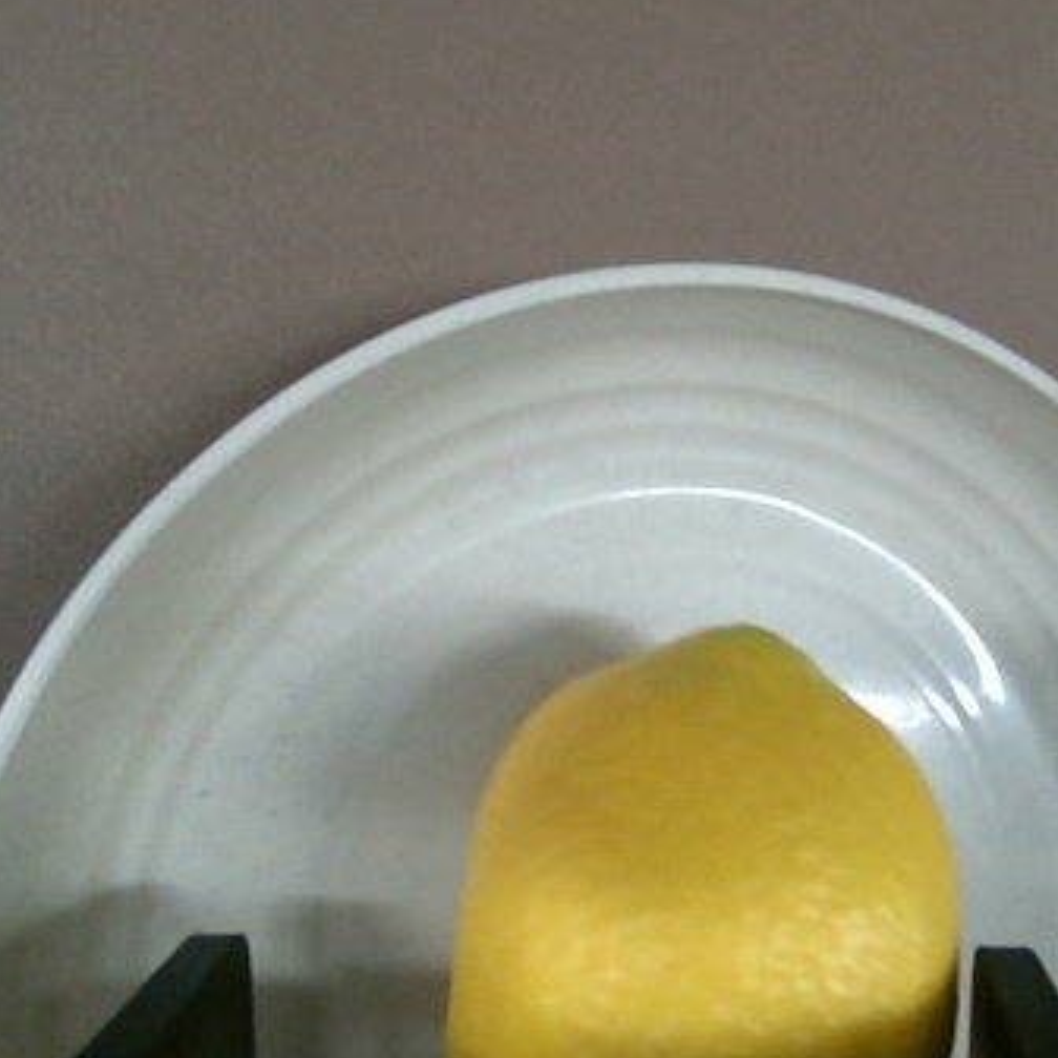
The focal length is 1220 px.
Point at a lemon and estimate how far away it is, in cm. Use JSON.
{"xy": [713, 924], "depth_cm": 12.4}
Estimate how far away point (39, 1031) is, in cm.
14.6
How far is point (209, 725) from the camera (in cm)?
15.5
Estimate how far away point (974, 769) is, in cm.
19.4
